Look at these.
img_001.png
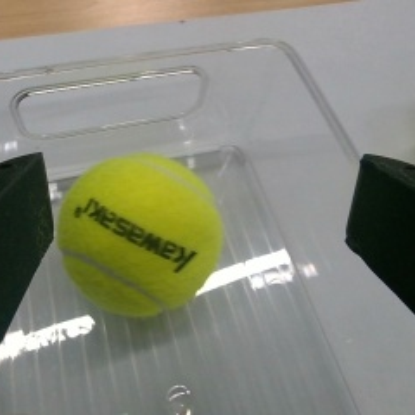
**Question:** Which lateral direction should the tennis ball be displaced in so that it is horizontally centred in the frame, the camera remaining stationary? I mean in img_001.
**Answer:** right

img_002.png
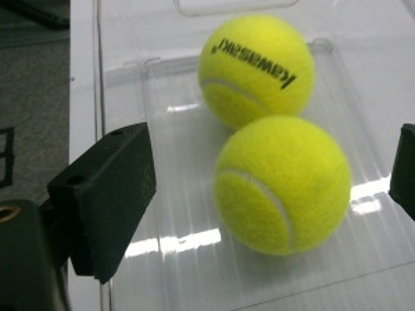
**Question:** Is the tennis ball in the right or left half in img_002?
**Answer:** right

